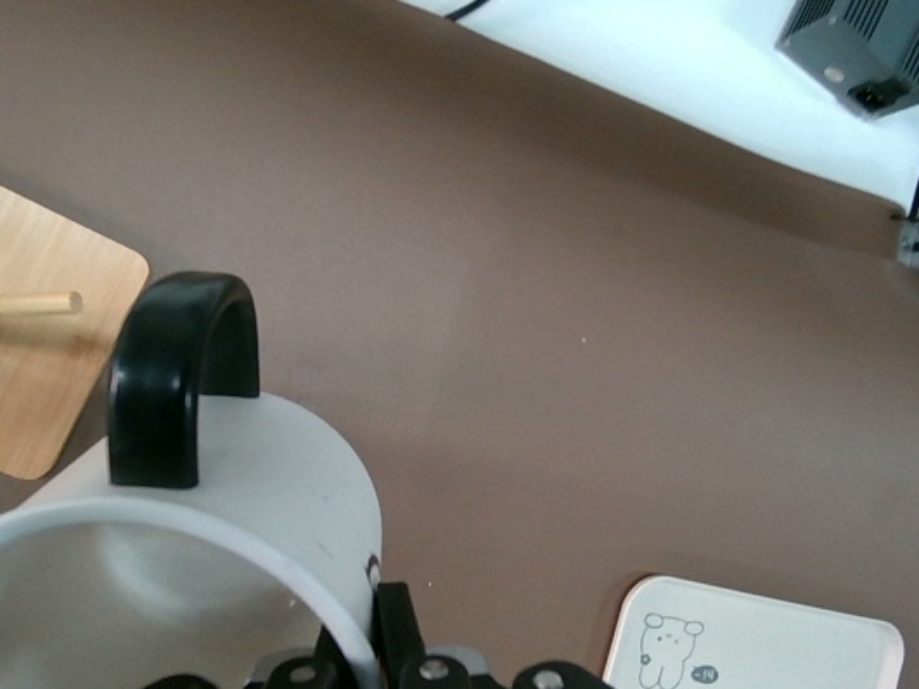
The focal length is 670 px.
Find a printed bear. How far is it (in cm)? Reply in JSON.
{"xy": [668, 637], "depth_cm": 55.9}
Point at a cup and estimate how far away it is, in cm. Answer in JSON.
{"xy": [142, 572], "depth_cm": 19.7}
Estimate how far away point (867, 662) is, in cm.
61.9
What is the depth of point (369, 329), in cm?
48.3
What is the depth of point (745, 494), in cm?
57.7
